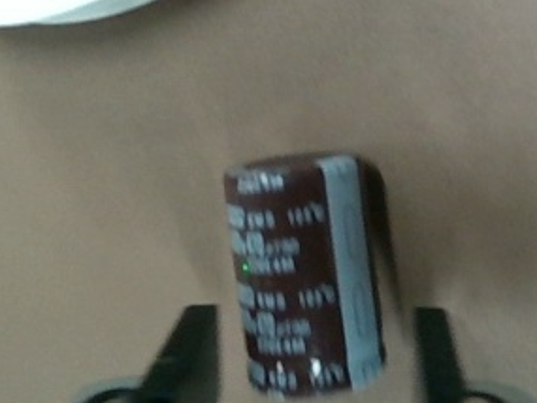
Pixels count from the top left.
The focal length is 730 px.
Quick check: width of the dark brown cylindrical capacitor? Answer in a sentence.
It's about 2.7 centimeters across.
I'm curious how long the dark brown cylindrical capacitor is. Answer in a sentence.
It comes to about 4.7 centimeters.
depth of the dark brown cylindrical capacitor
Answer in a sentence.
The camera is 14.3 centimeters from the dark brown cylindrical capacitor.
